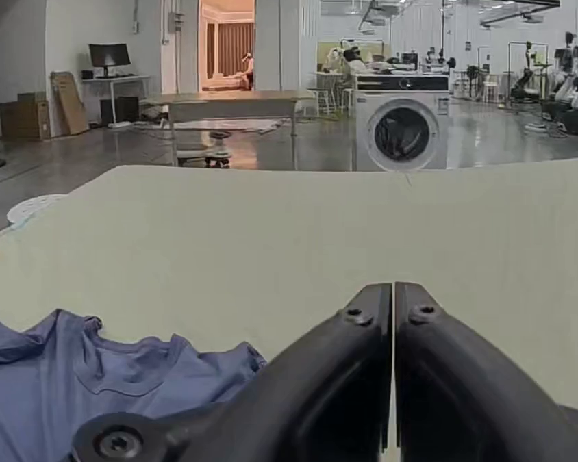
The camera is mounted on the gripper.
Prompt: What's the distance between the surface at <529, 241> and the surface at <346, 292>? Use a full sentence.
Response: A string stretched from the surface at <529, 241> to the surface at <346, 292> would measure 39.1 centimeters.

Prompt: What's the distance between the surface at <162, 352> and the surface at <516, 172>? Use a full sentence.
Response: A string stretched from the surface at <162, 352> to the surface at <516, 172> would measure 110.0 centimeters.

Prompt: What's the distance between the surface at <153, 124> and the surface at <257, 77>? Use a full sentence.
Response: A string stretched from the surface at <153, 124> to the surface at <257, 77> would measure 214.7 centimeters.

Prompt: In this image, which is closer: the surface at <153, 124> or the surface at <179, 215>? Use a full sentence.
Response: Looking at the surface at <153, 124> and the surface at <179, 215>, what sits nearer the lens is the surface at <179, 215>.

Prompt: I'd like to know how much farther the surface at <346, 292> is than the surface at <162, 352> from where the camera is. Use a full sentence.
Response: With the surface at <162, 352> set to zero depth, the surface at <346, 292> sits at 12.6 centimeters.

